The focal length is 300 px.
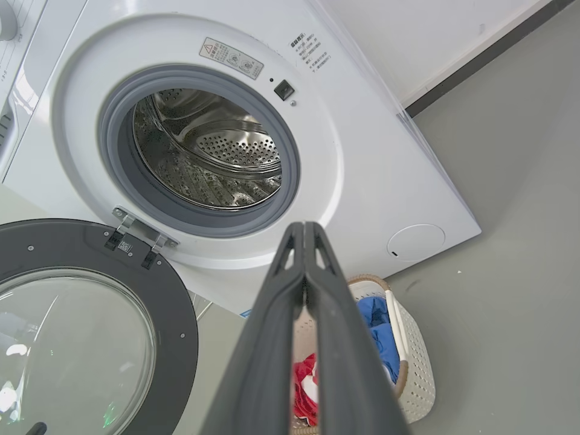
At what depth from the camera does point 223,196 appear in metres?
0.86

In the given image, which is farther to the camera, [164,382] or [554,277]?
[164,382]

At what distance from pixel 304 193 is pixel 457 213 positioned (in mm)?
280

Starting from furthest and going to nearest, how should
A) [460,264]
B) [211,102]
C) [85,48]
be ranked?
[211,102], [460,264], [85,48]

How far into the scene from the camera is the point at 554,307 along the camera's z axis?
441 millimetres

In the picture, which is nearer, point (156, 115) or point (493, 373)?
point (493, 373)

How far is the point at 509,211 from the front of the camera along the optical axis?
0.58 m

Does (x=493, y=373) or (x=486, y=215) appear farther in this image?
(x=486, y=215)

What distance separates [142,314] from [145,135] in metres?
0.44

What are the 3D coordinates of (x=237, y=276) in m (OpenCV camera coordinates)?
(-0.121, 0.135, 0.690)

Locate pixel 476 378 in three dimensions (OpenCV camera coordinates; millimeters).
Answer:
(298, 259, 466)

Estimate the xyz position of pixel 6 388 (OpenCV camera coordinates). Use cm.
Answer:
(-39.2, 23.6, 40.7)

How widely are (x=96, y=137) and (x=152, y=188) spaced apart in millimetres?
139

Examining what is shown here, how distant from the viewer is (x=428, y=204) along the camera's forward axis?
0.52 meters

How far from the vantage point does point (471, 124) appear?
79.1cm

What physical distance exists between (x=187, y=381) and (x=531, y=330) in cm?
60.1

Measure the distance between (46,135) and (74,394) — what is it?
40.6cm

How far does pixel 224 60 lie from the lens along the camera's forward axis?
0.40 m

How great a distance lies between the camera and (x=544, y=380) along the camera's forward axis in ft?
1.32

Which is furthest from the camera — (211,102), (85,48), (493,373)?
(211,102)

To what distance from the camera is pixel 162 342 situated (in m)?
0.56

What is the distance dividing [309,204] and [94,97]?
377mm

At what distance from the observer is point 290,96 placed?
428mm
